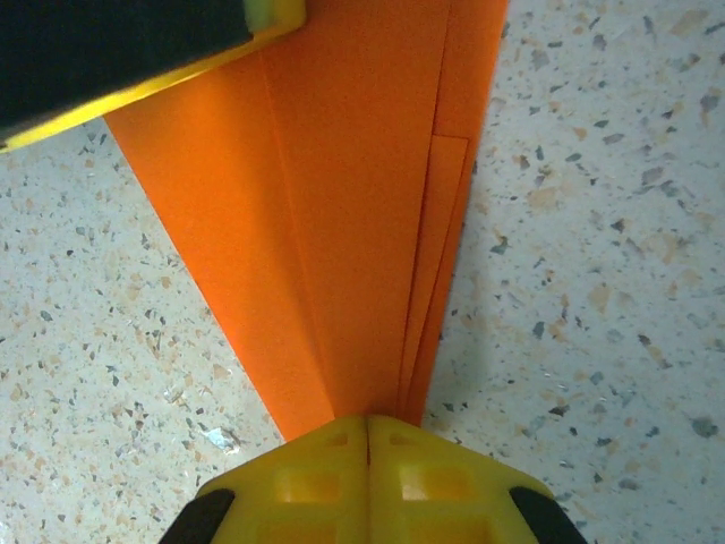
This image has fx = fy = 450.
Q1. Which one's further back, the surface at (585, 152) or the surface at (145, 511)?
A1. In this photo, of the surface at (585, 152) and the surface at (145, 511), the more distant one is the surface at (145, 511).

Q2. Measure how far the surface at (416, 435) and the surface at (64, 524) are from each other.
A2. As the crow flies, the surface at (416, 435) to the surface at (64, 524) is 11.1 centimeters.

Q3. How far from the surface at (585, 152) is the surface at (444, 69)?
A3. The distance of the surface at (444, 69) from the surface at (585, 152) is about 3.0 centimeters.

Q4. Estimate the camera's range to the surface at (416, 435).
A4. The surface at (416, 435) has a depth from the camera of 8.1 centimeters.

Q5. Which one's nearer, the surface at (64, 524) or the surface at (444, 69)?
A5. Of the surface at (64, 524) and the surface at (444, 69), nearest the camera position is the surface at (444, 69).

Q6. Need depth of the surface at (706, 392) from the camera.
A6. The surface at (706, 392) lies at roughly 7.5 centimeters from the camera.

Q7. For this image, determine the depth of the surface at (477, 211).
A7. The surface at (477, 211) has a depth from the camera of 8.5 centimeters.

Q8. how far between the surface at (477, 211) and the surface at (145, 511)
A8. In the real scene, the surface at (477, 211) and the surface at (145, 511) are separated by 11.2 centimeters, point to point.

